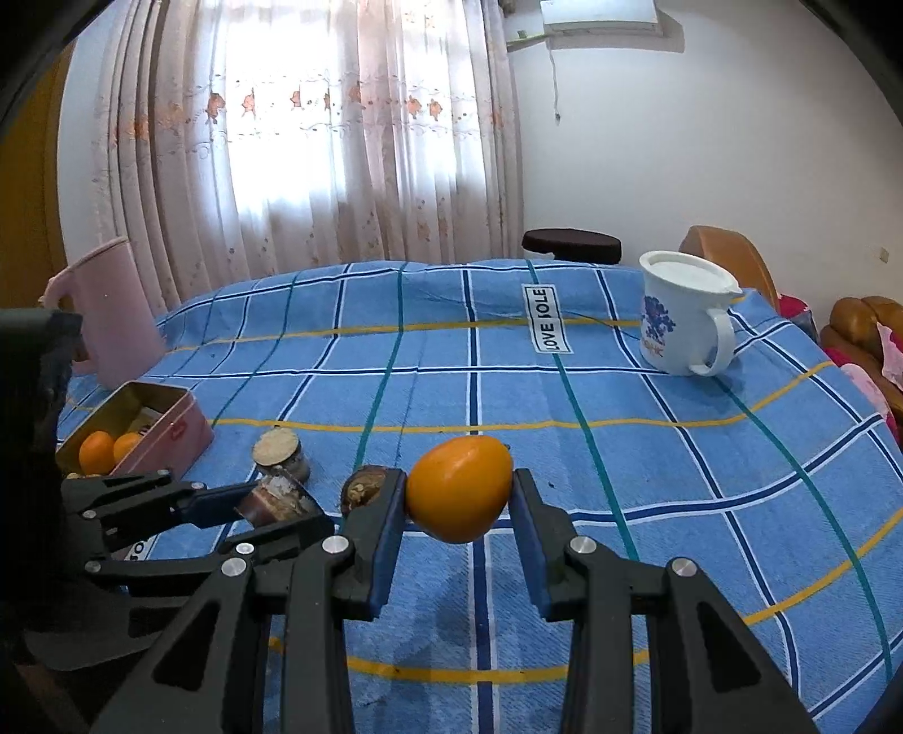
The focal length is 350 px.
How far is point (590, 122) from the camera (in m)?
1.67
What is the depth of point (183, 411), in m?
0.21
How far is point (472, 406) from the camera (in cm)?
25.6
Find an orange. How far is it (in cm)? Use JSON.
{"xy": [459, 485], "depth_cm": 10.4}
